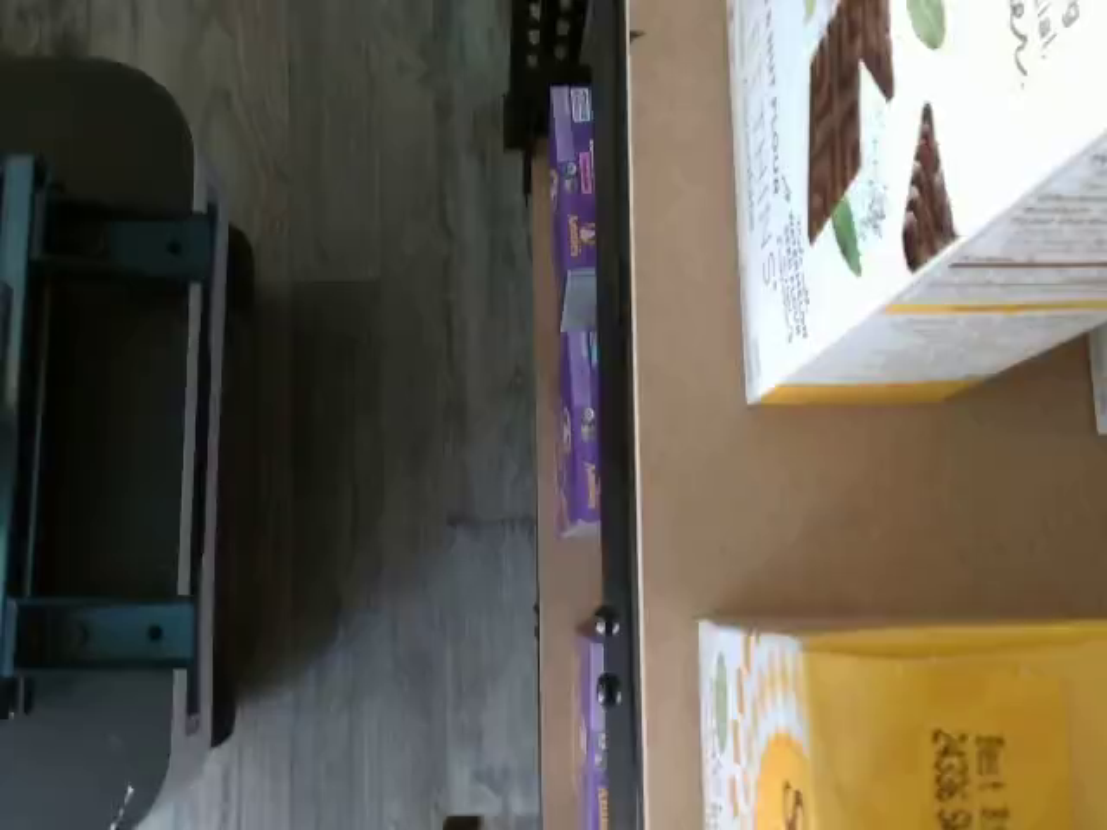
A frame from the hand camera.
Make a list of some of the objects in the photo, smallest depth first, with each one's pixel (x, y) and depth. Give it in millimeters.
- white cardboard box: [922, 184], 158 mm
- purple box: [592, 768], 709 mm
- purple box: [580, 445], 737 mm
- purple box: [571, 116], 771 mm

